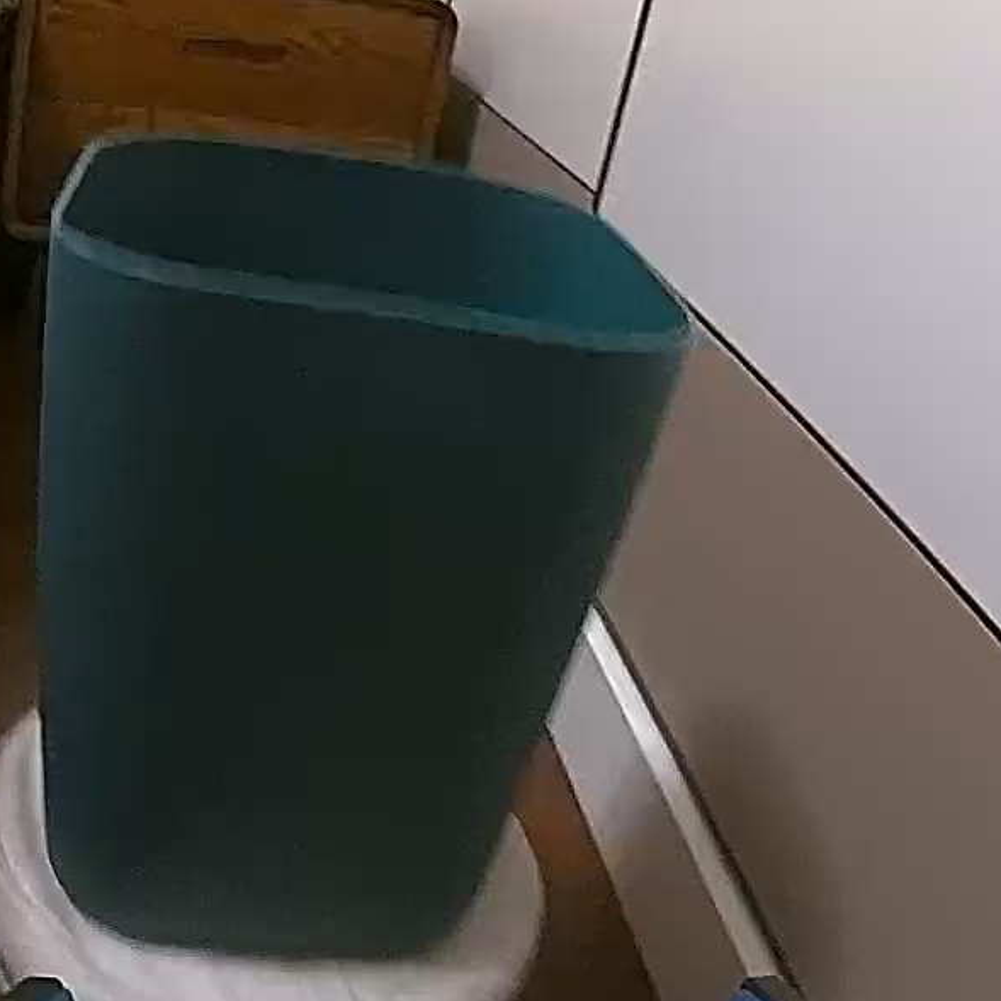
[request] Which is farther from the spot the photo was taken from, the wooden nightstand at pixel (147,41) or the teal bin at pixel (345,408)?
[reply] The wooden nightstand.
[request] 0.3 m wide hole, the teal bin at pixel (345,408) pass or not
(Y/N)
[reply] Y.
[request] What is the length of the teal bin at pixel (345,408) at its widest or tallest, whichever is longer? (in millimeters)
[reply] 347 mm.
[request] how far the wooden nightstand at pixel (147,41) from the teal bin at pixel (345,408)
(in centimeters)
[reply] 110.1 cm.
